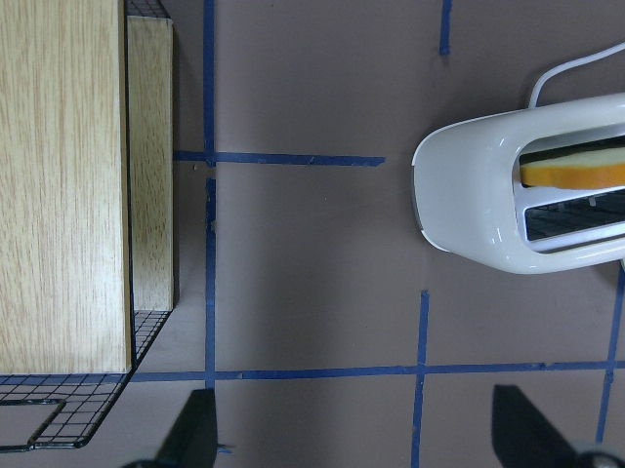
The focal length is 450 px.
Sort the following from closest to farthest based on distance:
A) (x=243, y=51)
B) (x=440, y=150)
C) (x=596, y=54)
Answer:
(x=440, y=150) → (x=243, y=51) → (x=596, y=54)

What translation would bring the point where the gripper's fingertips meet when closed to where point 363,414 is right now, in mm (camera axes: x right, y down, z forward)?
(44, 149, 362)

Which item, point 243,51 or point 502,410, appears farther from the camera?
point 243,51

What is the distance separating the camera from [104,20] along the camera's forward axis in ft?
0.893

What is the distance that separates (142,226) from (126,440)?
0.239 meters

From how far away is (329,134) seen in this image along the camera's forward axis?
472 millimetres

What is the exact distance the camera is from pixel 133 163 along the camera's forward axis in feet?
1.427

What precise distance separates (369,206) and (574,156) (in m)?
0.205

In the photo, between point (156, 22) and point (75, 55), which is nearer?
point (75, 55)

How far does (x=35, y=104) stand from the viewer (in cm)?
27.4

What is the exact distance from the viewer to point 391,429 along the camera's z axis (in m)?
0.529

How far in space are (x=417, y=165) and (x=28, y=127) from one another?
0.343 m

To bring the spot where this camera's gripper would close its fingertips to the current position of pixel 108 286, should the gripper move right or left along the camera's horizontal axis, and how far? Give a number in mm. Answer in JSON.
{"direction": "left", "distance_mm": 146}

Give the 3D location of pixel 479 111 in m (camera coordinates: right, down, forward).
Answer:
(0.177, -0.134, 0.488)

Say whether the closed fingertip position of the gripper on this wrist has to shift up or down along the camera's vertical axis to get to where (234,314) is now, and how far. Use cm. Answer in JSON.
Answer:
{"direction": "down", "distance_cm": 2.7}

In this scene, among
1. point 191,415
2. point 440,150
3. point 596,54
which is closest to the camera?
point 191,415

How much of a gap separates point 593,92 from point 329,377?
0.433 meters

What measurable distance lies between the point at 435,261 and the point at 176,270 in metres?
0.280

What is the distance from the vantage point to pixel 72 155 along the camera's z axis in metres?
0.280

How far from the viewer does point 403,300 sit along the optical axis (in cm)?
50.9

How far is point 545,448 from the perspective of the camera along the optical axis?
0.111 m

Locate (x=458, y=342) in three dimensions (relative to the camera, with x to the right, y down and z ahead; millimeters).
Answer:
(166, 124, 524)

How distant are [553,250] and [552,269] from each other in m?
0.015

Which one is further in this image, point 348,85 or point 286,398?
point 286,398

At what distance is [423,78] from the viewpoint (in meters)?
0.475

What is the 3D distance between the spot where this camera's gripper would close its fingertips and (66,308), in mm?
218

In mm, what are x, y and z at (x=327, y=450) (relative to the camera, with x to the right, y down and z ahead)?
(14, 249, 523)
